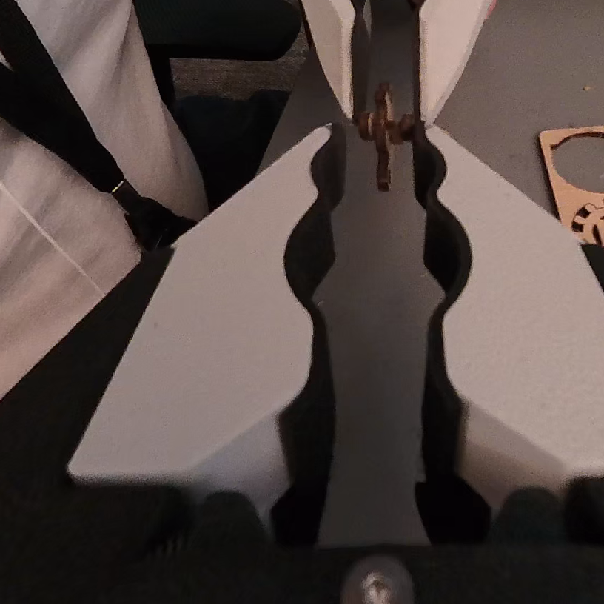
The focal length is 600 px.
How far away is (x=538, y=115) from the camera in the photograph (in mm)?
218

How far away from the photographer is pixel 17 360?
242mm

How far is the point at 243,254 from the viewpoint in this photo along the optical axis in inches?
3.76

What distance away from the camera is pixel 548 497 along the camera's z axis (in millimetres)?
63

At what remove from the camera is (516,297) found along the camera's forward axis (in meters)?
0.083
